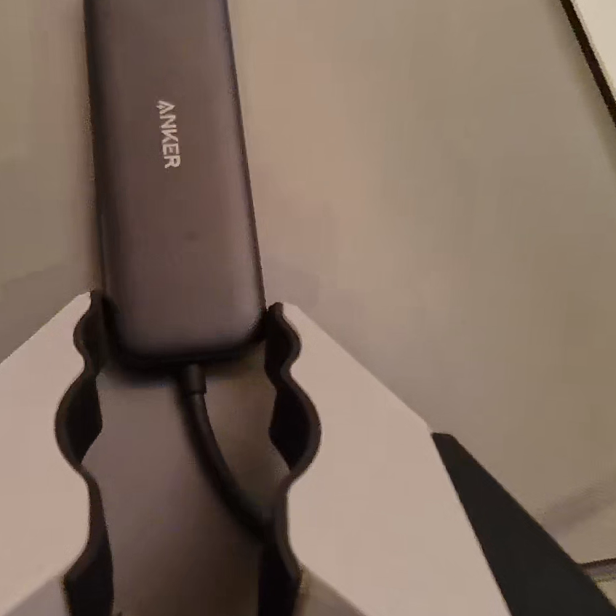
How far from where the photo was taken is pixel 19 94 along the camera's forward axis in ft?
0.523

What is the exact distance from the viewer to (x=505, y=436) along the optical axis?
162mm

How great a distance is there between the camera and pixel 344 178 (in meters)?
0.175

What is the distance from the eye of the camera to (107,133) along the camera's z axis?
14.9cm

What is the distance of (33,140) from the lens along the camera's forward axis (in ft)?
0.513

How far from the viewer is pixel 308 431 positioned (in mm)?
97
